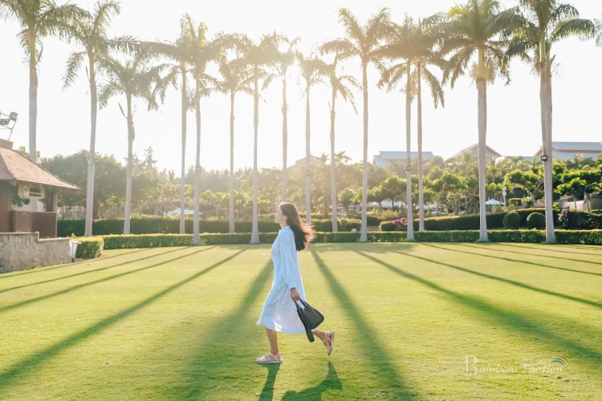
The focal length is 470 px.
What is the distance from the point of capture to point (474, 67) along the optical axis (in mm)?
31609

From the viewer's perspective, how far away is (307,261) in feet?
62.5

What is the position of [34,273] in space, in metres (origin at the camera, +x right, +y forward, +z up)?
(-8.78, 15.64, -2.42)

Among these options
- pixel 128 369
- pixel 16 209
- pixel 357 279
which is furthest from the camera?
pixel 16 209

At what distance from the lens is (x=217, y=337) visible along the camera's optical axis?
6648mm

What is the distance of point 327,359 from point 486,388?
6.01 feet

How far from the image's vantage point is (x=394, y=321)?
750 centimetres

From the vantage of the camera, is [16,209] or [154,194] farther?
[154,194]

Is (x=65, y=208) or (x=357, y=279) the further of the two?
(x=65, y=208)

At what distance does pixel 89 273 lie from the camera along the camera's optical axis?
15.3 m

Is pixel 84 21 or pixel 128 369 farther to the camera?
pixel 84 21

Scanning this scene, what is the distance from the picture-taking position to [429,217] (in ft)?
144

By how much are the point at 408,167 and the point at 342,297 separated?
1035 inches

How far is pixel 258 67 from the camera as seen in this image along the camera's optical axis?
36.0 m

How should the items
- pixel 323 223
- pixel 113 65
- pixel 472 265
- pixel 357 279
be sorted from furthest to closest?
pixel 323 223 → pixel 113 65 → pixel 472 265 → pixel 357 279

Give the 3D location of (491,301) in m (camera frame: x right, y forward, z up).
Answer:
(3.66, 9.09, -1.95)

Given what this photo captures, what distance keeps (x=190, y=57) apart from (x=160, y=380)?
32020mm

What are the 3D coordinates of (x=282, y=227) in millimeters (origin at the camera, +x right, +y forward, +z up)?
(-214, 5613, -319)

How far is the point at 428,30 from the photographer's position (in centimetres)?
3250

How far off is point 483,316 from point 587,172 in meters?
37.6

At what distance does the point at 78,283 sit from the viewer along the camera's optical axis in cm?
1280

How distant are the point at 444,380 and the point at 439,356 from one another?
0.85 metres

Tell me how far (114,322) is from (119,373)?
2.78 meters
